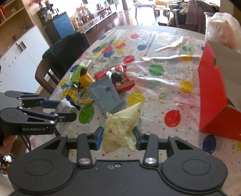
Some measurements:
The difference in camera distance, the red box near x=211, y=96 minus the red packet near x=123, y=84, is -10.3 cm.
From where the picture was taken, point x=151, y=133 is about 21.8 cm away.
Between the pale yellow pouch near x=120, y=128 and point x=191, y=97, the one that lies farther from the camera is point x=191, y=97.
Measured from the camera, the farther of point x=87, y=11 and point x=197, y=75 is point x=87, y=11.
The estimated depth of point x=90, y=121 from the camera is 26.4 cm.
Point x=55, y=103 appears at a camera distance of 21.6 cm.
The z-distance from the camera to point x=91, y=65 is 38.4 cm.
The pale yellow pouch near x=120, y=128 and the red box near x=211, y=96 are 18.8 cm apart.
